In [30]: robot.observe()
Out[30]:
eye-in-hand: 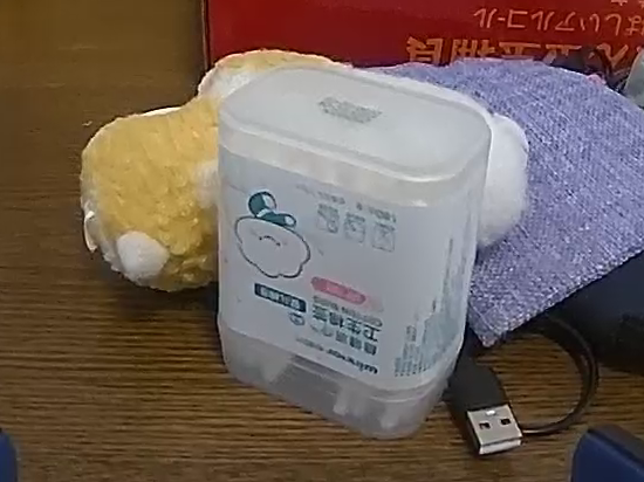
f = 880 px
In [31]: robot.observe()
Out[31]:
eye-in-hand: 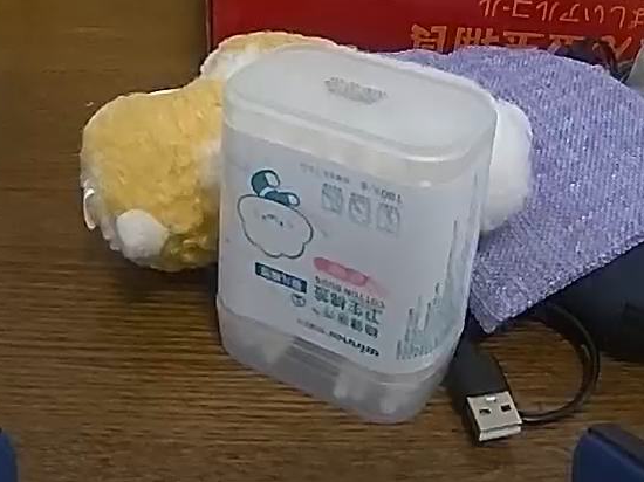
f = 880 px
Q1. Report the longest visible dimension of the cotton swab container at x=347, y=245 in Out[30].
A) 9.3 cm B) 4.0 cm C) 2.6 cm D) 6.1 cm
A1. A) 9.3 cm

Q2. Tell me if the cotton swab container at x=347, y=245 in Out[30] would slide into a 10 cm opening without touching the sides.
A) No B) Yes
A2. B) Yes

